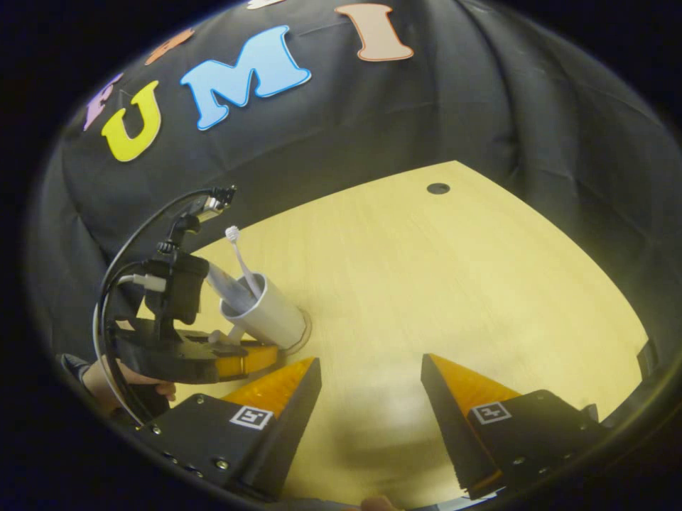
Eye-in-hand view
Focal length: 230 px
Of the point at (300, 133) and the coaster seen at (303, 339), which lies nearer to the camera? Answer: coaster seen at (303, 339)
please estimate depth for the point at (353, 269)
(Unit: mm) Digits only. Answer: 381
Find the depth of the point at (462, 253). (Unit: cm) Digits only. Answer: 32.6
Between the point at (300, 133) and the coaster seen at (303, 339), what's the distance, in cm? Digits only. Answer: 56.7
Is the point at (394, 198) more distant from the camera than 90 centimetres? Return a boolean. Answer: False
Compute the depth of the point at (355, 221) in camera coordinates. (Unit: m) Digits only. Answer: 0.484
